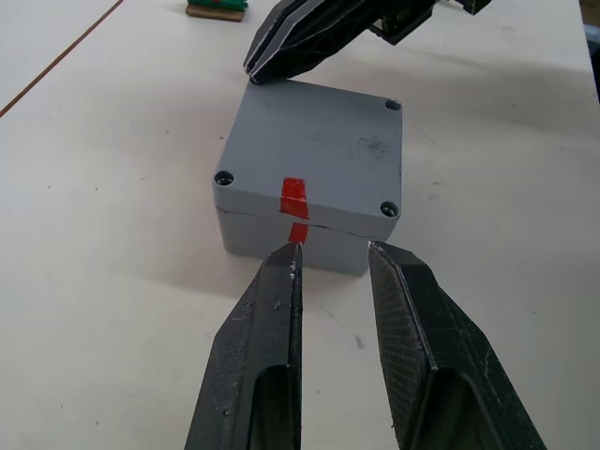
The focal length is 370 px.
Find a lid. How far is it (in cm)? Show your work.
Location: (315, 146)
Edge pixels: (227, 139), (400, 172)
Apparent span = sqrt((400 - 227)^2 + (172 - 139)^2) = 176 px
Actual span ≈ 7.5 cm
Depth = focal length * actual span / apparent span = 370 * 7.5 / 176 = 15.8 cm
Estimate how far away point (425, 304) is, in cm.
6.9
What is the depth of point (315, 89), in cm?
17.7
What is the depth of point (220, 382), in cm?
5.8
